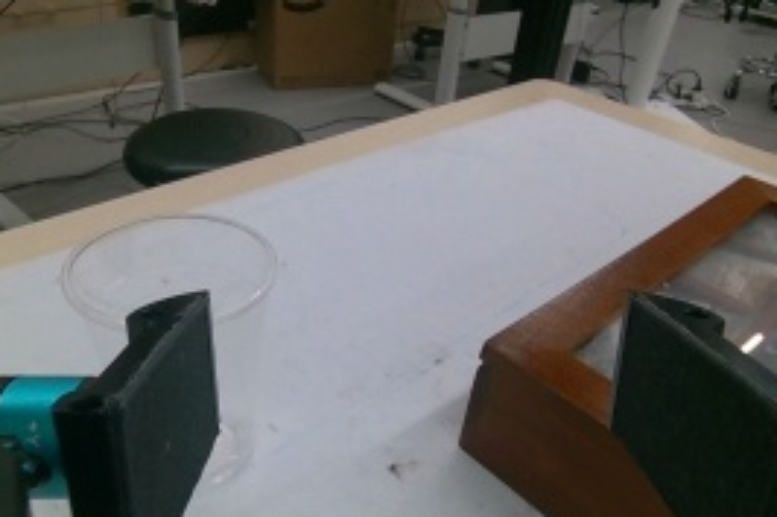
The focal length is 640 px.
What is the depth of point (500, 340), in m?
0.250
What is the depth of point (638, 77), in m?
2.200
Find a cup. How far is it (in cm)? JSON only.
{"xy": [170, 255], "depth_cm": 24.2}
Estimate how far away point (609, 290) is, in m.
0.286
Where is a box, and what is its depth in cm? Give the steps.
Location: (325, 16)
Edges: (255, 32), (392, 32)
Span in pixels = 392 − 255 = 137 px
Real span ≈ 56.3 cm
Depth = focal length × real span / span in pixels = 640 × 56.3 / 137 = 263.0 cm
